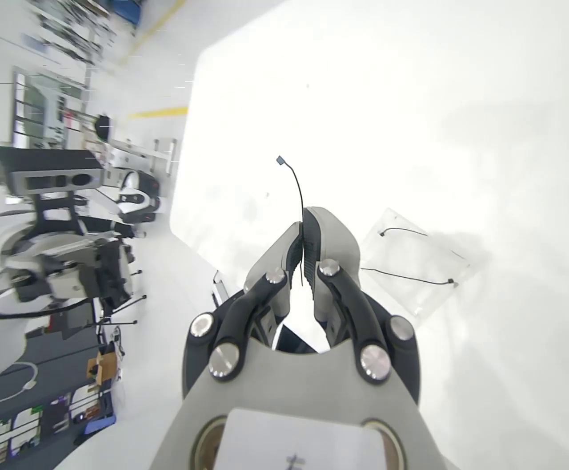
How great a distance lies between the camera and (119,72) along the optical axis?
388.9cm

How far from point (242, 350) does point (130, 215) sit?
294.4 centimetres

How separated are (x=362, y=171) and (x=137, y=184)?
9.551ft

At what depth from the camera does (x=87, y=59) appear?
4228mm

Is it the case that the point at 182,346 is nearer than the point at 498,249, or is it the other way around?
the point at 498,249

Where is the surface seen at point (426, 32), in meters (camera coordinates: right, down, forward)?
(0.143, -0.214, 0.227)

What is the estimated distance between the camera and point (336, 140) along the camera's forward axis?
0.971 feet

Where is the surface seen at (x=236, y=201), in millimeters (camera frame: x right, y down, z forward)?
(-150, -42, 453)

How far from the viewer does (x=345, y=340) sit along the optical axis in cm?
7.0

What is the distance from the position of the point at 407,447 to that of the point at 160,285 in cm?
315.0

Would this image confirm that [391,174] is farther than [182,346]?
No

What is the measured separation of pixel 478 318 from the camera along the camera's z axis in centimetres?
19.1

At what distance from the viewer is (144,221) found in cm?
245.9

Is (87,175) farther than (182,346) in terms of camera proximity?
No

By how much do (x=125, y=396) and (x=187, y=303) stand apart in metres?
2.48

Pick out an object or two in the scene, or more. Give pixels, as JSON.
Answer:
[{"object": "thin black zip tie", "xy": [297, 184]}, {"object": "clear plastic tray", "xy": [412, 261]}]

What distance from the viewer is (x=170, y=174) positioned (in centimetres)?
245.4

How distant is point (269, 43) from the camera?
398mm
